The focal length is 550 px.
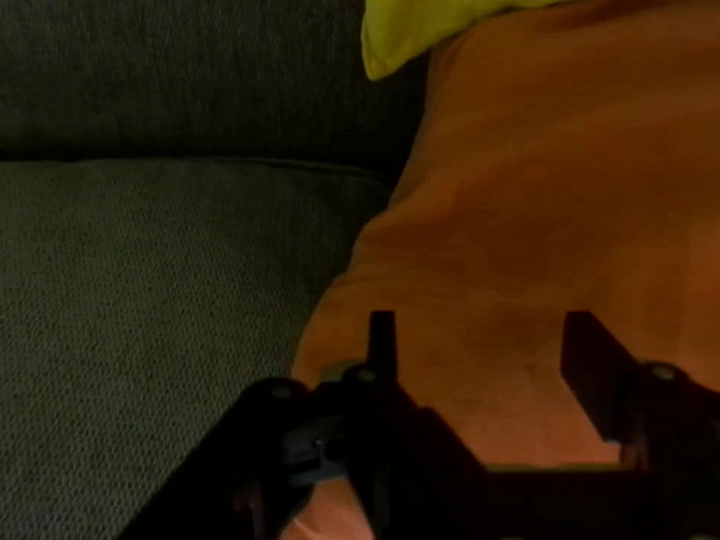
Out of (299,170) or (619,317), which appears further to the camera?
(299,170)

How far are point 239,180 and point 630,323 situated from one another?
0.852 ft

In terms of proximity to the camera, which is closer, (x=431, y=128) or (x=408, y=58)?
(x=431, y=128)

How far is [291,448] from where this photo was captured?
11.2cm

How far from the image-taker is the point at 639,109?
0.193 metres

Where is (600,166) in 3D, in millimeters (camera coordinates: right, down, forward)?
(85, -36, 191)

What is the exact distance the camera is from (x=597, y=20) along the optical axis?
0.705 feet

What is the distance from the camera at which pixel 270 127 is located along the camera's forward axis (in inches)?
15.05

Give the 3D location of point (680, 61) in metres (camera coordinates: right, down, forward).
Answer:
(0.115, -0.075, 0.194)

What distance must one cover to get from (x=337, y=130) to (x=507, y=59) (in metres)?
0.189

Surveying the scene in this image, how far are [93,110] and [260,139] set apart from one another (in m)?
0.107

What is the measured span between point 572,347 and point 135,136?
32.5cm

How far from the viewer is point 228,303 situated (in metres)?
0.303

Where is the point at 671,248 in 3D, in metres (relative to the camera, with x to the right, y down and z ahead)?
(0.104, -0.007, 0.180)

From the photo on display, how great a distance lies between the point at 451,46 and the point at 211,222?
0.567 ft

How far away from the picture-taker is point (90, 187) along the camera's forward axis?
34.7 centimetres

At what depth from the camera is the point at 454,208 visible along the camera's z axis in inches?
8.18

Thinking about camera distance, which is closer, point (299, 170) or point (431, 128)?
point (431, 128)

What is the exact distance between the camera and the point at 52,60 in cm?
34.4

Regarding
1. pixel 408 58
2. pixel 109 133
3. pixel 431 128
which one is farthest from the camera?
pixel 109 133

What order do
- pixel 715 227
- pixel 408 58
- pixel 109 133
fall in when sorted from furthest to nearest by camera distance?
pixel 109 133 → pixel 408 58 → pixel 715 227

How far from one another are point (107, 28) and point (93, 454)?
24.1 cm

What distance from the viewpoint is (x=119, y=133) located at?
376 millimetres
